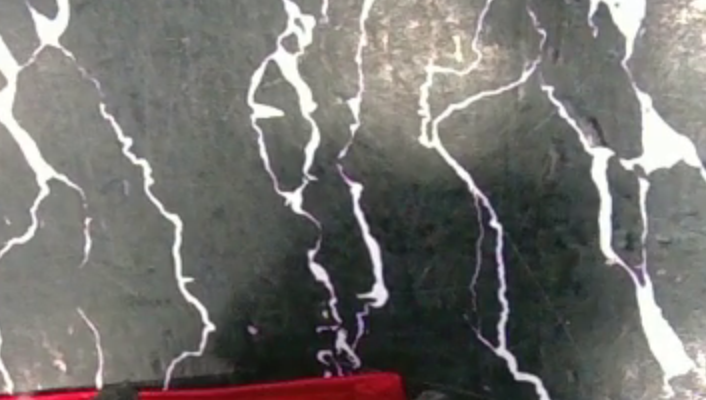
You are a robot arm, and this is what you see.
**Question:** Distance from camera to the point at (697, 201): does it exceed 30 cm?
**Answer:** No.

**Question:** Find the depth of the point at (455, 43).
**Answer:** About 14.1 cm.

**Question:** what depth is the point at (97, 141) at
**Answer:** About 15.6 cm.

